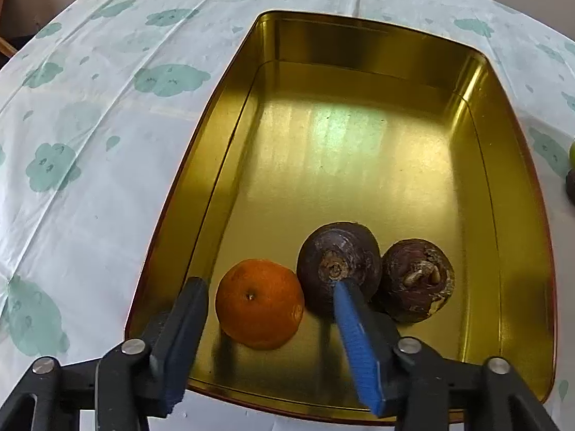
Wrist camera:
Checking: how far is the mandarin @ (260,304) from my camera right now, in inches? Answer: 4.7 inches
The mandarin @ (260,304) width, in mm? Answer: 37 millimeters
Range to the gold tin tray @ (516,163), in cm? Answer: 13.9 centimeters
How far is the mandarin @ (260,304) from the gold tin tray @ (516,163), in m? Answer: 0.156 meters
